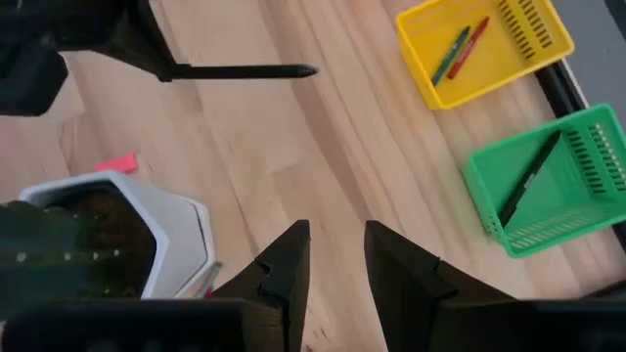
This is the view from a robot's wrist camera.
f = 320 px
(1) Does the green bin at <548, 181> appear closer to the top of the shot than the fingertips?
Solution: Yes.
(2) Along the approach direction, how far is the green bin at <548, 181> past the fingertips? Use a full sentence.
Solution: In the pointing direction, the distance still to close between the jaws and the green bin at <548, 181> is 0.246 metres.
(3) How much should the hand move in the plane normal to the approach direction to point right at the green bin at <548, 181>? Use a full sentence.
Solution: In the gripper's own frame, pointing the fingers straight at the green bin at <548, 181> calls for a shift of 0.267 metres right and 0.077 metres down.
